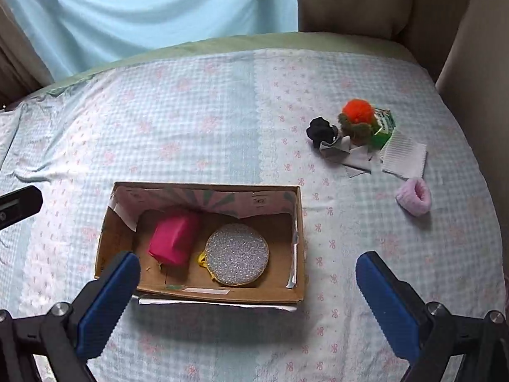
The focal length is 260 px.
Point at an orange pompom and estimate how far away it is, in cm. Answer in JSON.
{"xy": [358, 111], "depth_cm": 46.9}
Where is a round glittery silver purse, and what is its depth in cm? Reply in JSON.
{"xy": [237, 254], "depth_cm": 41.0}
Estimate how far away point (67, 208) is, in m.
0.512
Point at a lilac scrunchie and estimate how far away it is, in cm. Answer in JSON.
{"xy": [414, 196], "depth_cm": 38.3}
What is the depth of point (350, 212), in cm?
44.0
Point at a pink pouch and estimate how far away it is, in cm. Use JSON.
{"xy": [175, 237], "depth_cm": 40.8}
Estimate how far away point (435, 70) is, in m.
0.692
